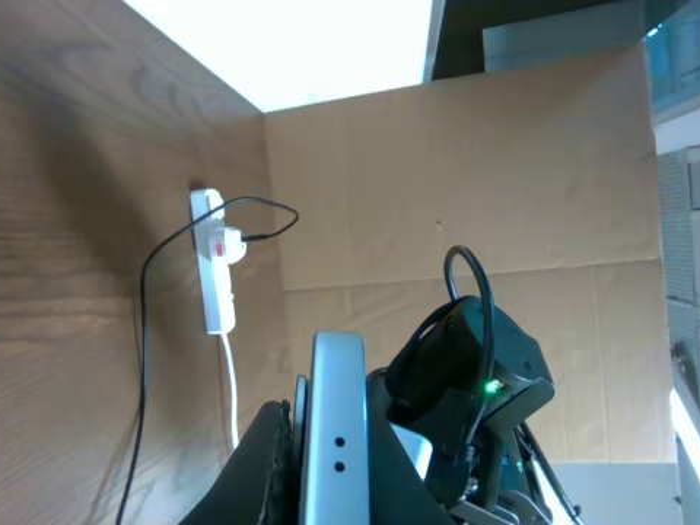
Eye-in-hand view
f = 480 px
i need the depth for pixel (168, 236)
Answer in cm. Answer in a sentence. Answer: Pixel (168, 236) has a depth from the camera of 57.7 cm.
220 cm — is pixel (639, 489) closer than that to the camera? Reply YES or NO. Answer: NO.
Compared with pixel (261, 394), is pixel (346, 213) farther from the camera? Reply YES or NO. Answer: YES.
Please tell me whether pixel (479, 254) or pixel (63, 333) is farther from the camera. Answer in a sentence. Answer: Of pixel (479, 254) and pixel (63, 333), the one sitting further away is pixel (479, 254).
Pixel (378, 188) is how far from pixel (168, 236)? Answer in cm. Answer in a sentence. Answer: As the crow flies, pixel (168, 236) to pixel (378, 188) is 57.8 cm.
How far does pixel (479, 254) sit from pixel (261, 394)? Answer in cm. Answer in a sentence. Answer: distance from pixel (261, 394) to pixel (479, 254) is roughly 53.7 cm
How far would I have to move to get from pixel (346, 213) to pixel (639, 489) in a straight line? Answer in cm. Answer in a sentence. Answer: A straight line from pixel (346, 213) to pixel (639, 489) would be 374.5 cm long.
